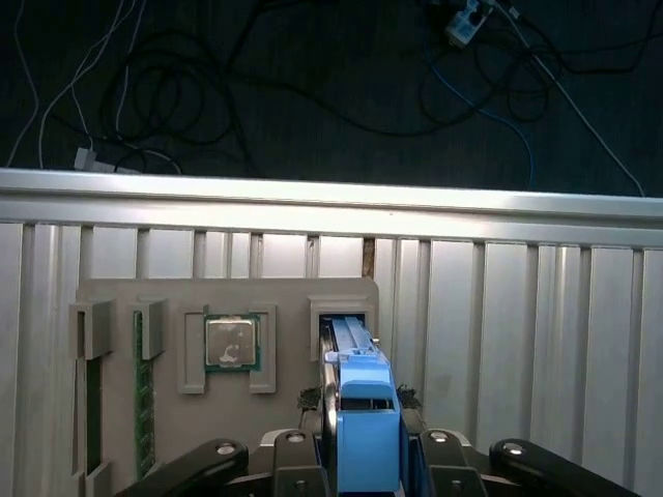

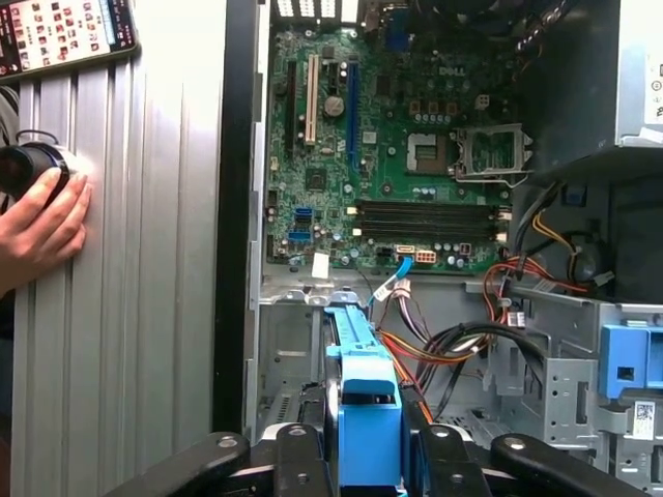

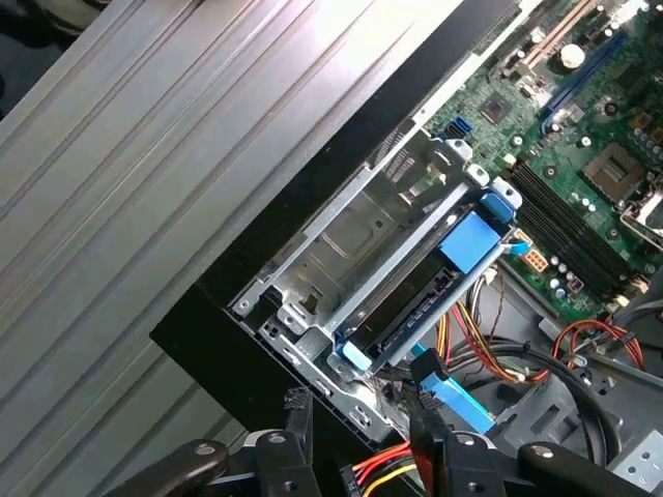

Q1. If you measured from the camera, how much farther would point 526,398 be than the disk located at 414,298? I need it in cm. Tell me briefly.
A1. Estimated 9.1 cm.

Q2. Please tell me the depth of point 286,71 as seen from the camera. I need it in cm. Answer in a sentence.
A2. I'd say 36.7 cm.

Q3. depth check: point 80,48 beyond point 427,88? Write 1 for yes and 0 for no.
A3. 1

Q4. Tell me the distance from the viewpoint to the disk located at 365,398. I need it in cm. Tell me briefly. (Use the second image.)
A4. Maybe 13.7 cm.

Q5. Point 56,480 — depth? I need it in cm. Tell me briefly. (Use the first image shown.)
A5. Close to 28.3 cm.

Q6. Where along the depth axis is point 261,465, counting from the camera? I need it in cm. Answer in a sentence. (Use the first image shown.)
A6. Point 261,465 sits about 10.4 cm away.

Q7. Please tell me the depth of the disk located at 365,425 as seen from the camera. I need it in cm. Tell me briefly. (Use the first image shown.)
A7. 13.0 cm.

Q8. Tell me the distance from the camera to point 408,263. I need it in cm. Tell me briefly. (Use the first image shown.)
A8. 29.2 cm from the camera.

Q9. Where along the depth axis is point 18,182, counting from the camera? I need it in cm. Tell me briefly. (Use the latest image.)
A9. 36.8 cm, roughly.

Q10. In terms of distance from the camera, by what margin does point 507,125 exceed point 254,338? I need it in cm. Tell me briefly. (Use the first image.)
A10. 85.1 cm behind.

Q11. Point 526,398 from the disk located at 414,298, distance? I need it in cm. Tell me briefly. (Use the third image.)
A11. Close to 16.2 cm.

